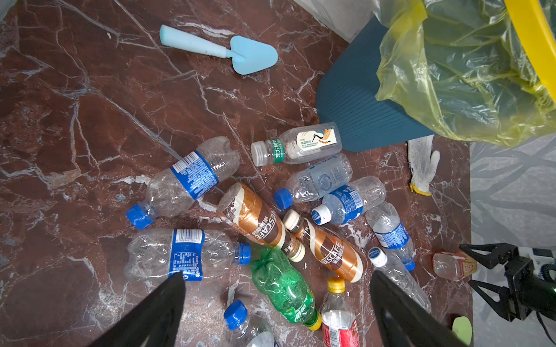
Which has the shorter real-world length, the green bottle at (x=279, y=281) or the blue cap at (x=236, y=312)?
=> the blue cap
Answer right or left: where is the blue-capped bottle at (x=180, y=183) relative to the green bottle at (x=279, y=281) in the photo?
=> left
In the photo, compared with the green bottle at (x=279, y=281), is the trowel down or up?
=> up
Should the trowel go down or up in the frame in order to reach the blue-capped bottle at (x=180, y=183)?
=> down
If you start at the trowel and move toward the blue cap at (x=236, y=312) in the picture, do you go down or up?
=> down
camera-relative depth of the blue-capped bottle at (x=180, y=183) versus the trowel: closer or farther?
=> closer
